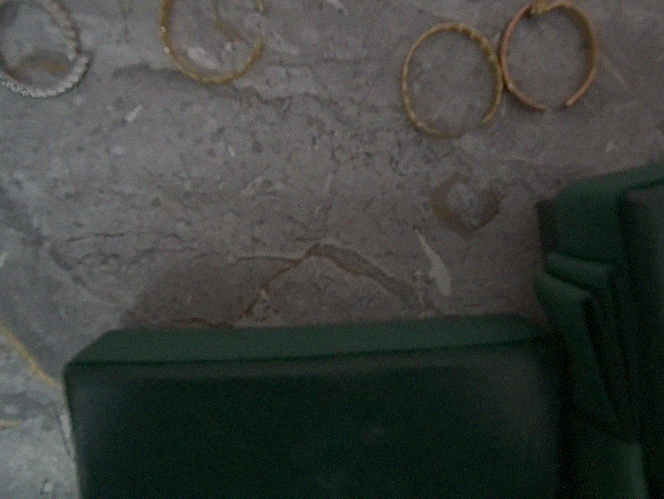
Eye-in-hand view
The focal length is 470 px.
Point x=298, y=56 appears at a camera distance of 9.5 cm.
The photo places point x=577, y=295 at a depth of 7.2 cm.
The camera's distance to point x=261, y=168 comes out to 9.7 cm.
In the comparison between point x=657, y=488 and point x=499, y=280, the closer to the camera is point x=657, y=488.
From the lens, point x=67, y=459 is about 10.0 cm away.
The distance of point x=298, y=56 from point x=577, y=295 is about 6.6 cm.
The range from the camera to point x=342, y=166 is 9.8 cm.
